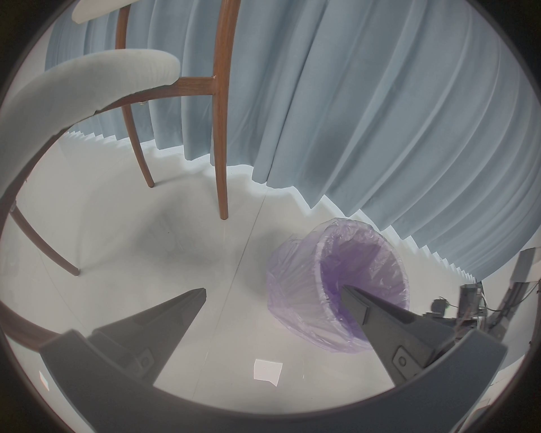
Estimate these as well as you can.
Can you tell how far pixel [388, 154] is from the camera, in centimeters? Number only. 37.3
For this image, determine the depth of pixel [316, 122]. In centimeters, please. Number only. 40.0
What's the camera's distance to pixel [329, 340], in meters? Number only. 0.163
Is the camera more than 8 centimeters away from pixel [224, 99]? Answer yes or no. Yes
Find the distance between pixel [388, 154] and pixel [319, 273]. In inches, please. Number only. 18.3
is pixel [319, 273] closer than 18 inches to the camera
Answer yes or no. Yes
